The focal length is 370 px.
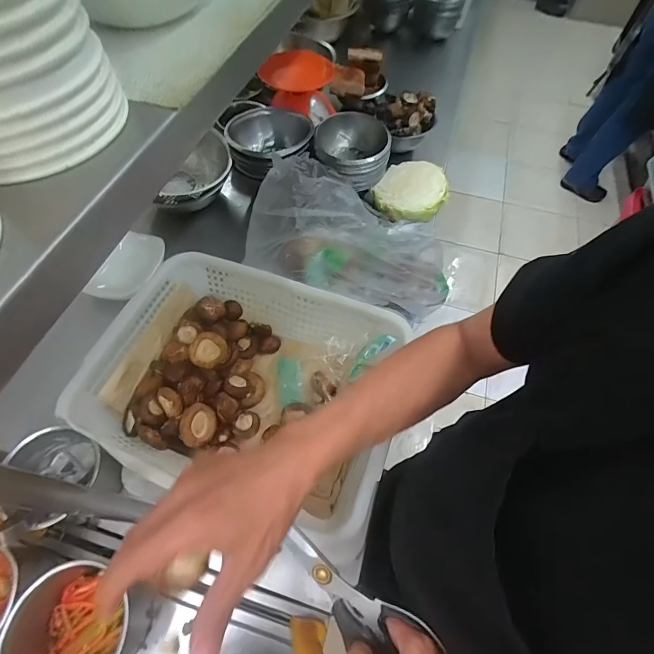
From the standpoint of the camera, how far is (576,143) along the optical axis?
225.4 cm

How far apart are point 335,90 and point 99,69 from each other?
2.622 feet

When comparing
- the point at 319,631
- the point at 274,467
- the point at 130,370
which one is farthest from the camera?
the point at 130,370

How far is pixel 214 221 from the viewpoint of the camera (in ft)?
2.765

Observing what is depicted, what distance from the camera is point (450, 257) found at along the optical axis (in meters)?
1.841

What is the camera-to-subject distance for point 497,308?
13.10 inches

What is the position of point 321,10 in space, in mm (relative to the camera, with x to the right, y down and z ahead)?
(-19, -1106, 1281)

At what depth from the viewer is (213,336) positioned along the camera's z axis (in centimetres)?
53.2

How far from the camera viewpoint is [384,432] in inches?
12.64

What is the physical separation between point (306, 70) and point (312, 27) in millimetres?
370

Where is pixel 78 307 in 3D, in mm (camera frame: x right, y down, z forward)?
(-474, -37, 699)

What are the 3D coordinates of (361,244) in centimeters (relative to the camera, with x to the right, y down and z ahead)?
(5.3, -12.8, 57.0)

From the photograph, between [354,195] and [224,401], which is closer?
[224,401]

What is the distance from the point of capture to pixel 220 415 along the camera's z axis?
0.515 metres

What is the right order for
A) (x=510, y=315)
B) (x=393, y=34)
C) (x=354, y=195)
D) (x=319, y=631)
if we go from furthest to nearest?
(x=393, y=34) > (x=354, y=195) > (x=319, y=631) > (x=510, y=315)

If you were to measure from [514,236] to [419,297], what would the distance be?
4.937 feet

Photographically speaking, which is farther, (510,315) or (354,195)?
(354,195)

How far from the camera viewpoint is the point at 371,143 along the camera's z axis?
0.783 meters

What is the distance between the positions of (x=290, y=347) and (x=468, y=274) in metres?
1.471

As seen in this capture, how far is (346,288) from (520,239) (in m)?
1.587

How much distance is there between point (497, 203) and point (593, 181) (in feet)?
1.870

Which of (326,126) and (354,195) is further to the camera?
(326,126)

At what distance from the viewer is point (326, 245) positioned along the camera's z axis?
561mm
